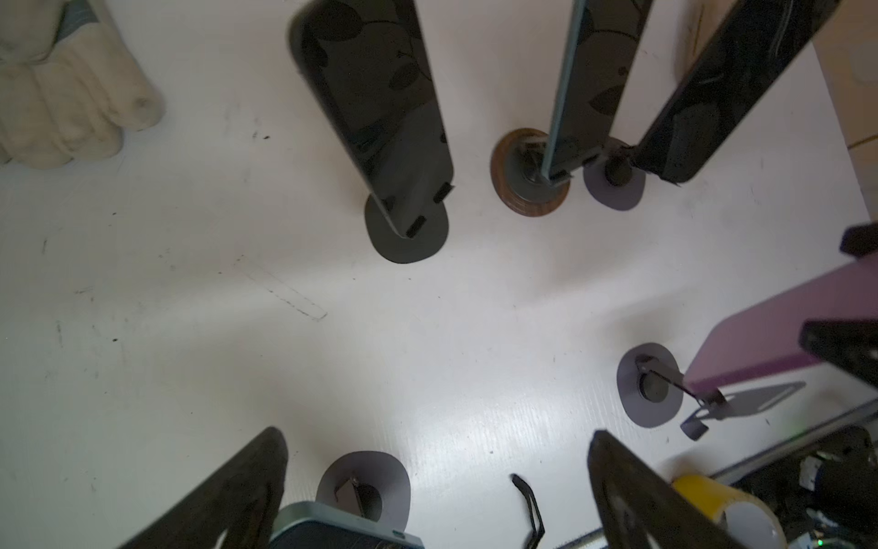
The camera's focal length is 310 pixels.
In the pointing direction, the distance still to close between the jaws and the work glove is two hundred twenty-six millimetres.
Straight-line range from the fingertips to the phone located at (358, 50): one hundred sixty millimetres.
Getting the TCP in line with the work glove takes two hundred ninety-six millimetres to the left and ninety-nine millimetres up.
